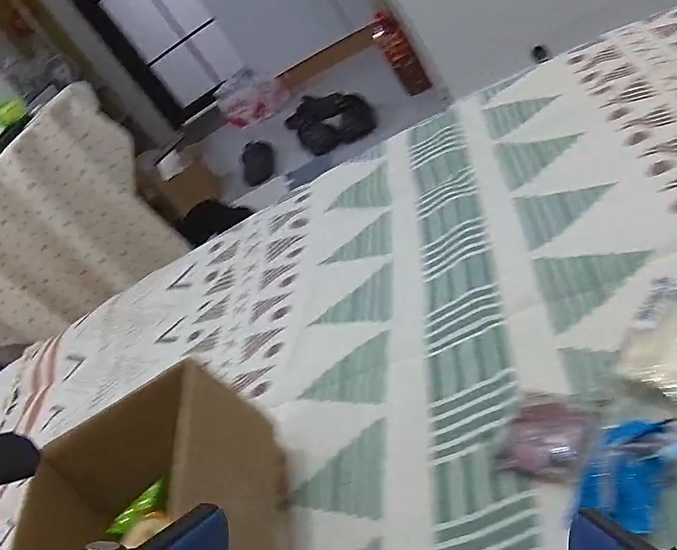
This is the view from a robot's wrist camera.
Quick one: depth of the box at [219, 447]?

302 millimeters.

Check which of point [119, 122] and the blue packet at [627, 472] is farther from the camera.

Point [119, 122].

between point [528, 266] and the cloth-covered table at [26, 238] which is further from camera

The cloth-covered table at [26, 238].

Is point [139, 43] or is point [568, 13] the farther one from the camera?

Point [139, 43].

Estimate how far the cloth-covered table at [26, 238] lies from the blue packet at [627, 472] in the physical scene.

918 millimeters.

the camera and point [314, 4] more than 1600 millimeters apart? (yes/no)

Yes.

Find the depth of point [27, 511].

335 millimeters.

